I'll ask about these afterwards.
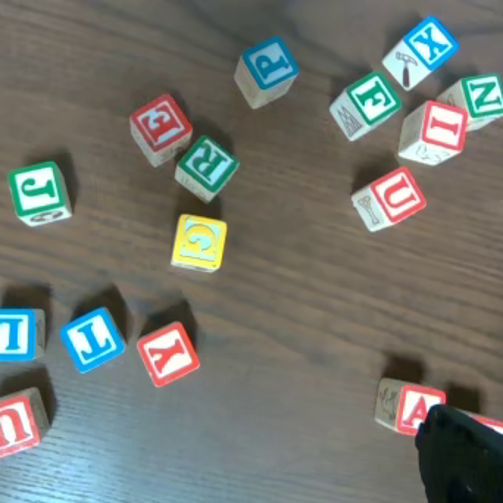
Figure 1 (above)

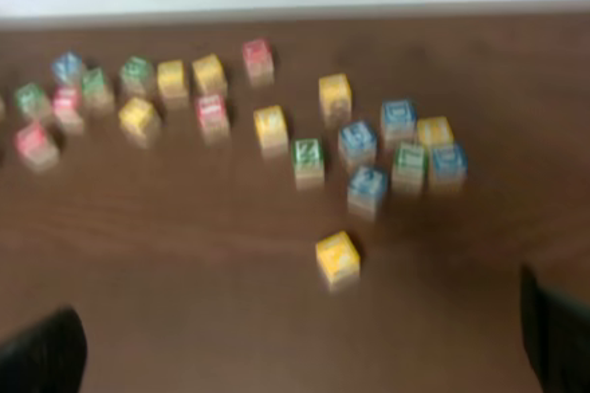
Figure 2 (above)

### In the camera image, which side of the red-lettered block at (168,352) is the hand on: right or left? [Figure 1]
right

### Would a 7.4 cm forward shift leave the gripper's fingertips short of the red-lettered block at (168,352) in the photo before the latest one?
yes

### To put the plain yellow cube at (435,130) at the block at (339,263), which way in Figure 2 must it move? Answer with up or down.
down

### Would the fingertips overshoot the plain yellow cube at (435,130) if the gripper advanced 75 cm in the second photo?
yes

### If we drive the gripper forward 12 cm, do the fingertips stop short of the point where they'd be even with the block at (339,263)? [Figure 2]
yes

